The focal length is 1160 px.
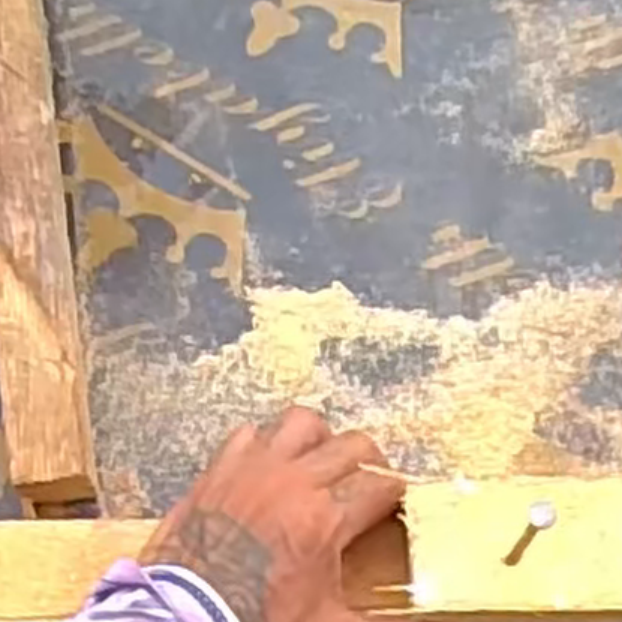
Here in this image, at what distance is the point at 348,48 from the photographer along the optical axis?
0.763 m

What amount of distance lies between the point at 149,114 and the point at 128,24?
7.0cm

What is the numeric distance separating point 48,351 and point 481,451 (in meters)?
0.250

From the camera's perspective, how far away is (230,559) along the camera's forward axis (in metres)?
0.434

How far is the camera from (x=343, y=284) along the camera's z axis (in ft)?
2.293

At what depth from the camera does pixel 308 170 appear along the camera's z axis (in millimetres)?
727

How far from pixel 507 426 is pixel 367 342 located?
93mm

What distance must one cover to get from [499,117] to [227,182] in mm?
176

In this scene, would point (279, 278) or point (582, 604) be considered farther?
point (279, 278)

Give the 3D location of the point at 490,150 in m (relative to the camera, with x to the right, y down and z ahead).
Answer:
(0.109, -0.098, 0.741)

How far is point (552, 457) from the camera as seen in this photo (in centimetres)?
66.8

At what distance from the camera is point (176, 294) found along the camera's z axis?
0.690 metres

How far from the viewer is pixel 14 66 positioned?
26.31 inches

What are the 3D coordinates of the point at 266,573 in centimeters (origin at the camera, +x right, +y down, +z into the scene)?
(-1.7, 9.8, 42.9)

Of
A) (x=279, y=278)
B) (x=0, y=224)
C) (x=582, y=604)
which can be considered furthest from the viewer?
(x=279, y=278)

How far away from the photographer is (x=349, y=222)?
71.6 centimetres

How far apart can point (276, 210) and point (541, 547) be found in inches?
13.08

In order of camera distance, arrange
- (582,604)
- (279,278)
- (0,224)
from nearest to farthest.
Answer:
(582,604)
(0,224)
(279,278)

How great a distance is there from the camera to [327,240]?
710 millimetres

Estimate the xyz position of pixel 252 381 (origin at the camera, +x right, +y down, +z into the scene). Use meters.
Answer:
(-0.034, 0.041, 0.672)

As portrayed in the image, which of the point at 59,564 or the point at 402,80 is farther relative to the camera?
the point at 402,80

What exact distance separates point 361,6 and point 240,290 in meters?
0.214
